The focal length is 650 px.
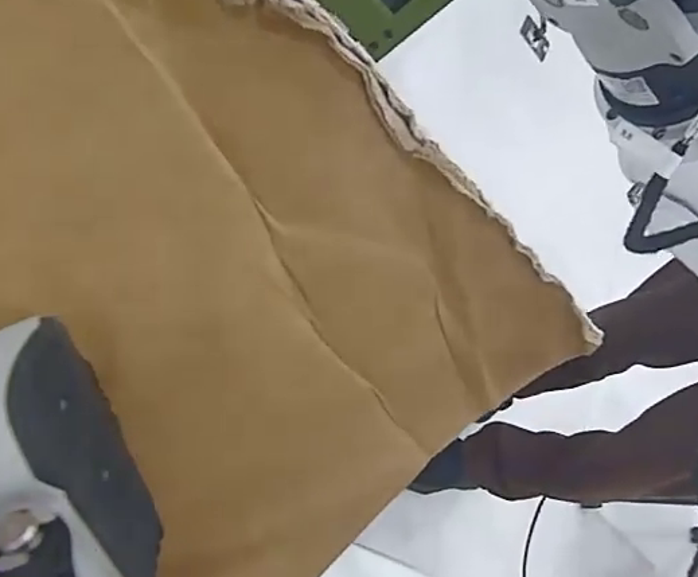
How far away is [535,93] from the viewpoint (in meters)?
1.982

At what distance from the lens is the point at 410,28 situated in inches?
31.03

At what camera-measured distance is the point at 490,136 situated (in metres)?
1.739

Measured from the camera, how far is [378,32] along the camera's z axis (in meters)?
0.808

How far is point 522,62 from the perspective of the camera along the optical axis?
6.562ft

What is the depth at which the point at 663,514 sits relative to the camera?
173.3 centimetres

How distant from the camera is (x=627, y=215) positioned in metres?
2.066

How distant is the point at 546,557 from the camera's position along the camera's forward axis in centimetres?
143.1
